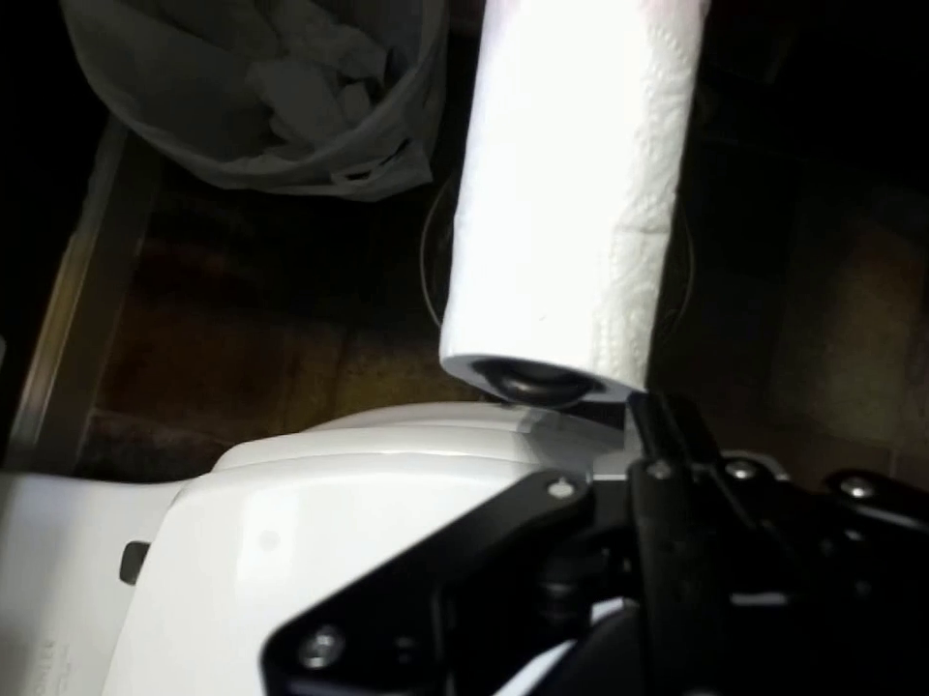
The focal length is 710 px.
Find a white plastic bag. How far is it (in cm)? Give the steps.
Position in the image: (155, 107)
Edges: (101, 101), (444, 101)
Size in pixels = 444 - 101 = 343 px
True size ≈ 25.5 cm
Distance = focal length × true size / size in pixels = 710 × 25.5 / 343 = 52.8 cm
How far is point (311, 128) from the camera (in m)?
0.685
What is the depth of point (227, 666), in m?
0.353
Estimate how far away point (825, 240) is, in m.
0.803
